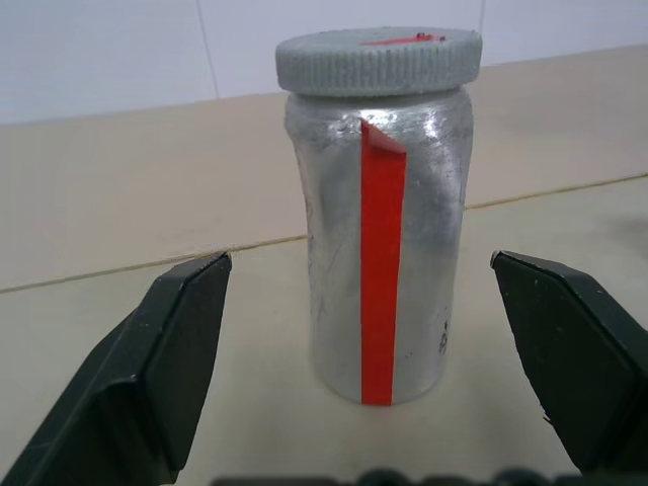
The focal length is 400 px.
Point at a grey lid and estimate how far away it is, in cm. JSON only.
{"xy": [383, 61], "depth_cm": 8.4}
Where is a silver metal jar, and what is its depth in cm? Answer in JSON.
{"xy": [419, 108], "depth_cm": 9.0}
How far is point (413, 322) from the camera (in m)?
0.12
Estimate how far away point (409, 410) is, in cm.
13.2
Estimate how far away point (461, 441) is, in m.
0.12
